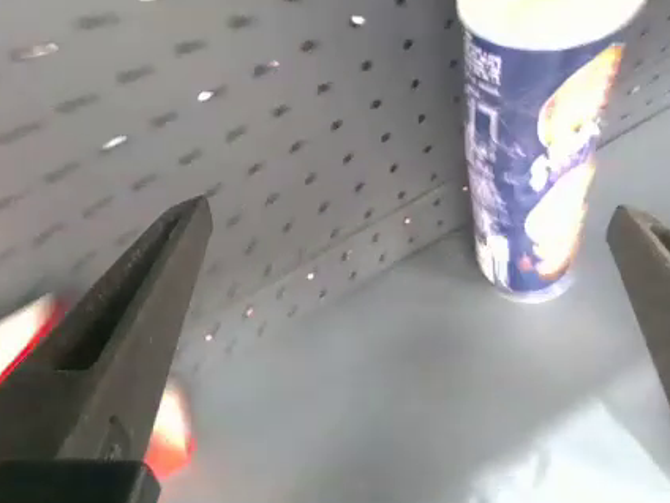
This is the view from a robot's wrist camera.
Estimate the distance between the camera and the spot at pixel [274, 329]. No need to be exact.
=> 0.38 m.
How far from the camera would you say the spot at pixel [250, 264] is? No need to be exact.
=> 0.33 m.
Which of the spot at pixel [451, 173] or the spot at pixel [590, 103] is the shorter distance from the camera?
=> The spot at pixel [590, 103].
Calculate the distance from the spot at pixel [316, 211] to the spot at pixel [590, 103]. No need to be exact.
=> 0.17 m.
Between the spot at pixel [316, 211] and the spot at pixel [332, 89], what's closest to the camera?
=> The spot at pixel [332, 89].
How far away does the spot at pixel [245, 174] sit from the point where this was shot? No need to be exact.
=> 0.29 m.
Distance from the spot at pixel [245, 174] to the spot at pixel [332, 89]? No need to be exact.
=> 0.07 m.
